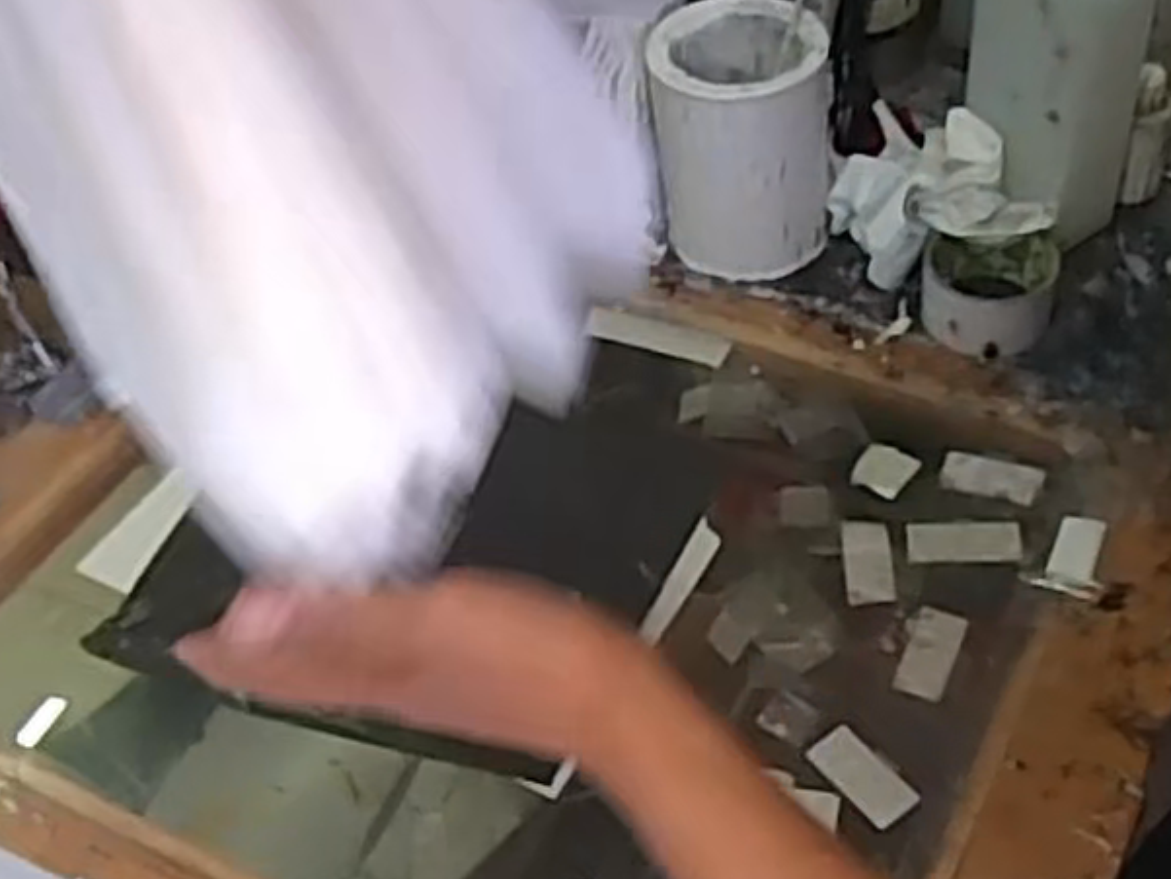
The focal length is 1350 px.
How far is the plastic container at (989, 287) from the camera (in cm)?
83.8
